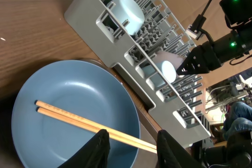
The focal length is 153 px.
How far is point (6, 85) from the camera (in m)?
0.218
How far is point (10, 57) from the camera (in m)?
0.238
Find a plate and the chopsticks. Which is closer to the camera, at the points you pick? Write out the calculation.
Plate: pixel (66, 93), depth ≈ 26.9 cm
Chopsticks: pixel (75, 118), depth ≈ 23.7 cm
Comparison: 23.7 < 26.9
Answer: chopsticks
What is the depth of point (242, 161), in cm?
37.0
